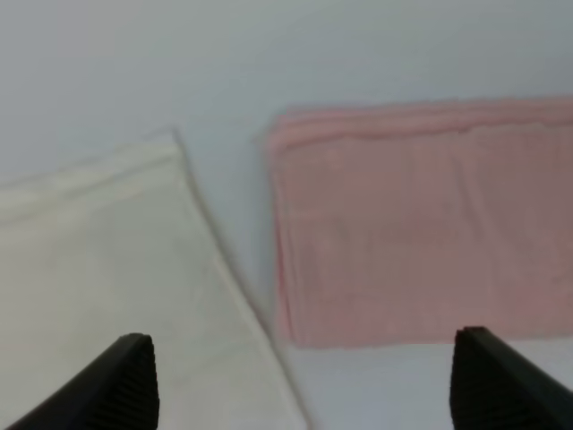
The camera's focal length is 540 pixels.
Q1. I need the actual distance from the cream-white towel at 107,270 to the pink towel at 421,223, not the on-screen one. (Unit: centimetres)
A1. ~16.6 cm

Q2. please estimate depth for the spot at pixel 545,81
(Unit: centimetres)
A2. ~29.2 cm

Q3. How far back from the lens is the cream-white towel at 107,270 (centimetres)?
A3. ~28.7 cm

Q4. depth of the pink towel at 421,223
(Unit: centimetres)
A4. ~28.4 cm

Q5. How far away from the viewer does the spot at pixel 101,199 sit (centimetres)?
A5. ~29.4 cm

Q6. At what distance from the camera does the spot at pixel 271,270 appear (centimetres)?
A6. ~28.4 cm

